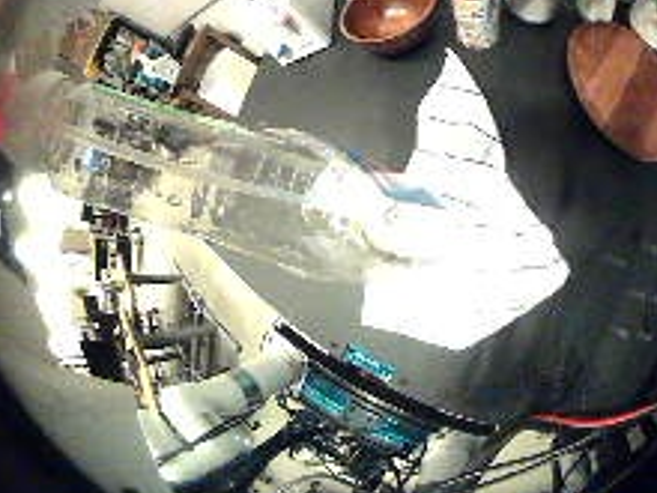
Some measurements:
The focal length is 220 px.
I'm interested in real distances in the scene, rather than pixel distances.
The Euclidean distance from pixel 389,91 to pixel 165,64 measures 117.9 centimeters.
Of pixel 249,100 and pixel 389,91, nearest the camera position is pixel 389,91.
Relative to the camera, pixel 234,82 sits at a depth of 83.1 centimeters.
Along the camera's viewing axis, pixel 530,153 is 22.5 centimeters out.
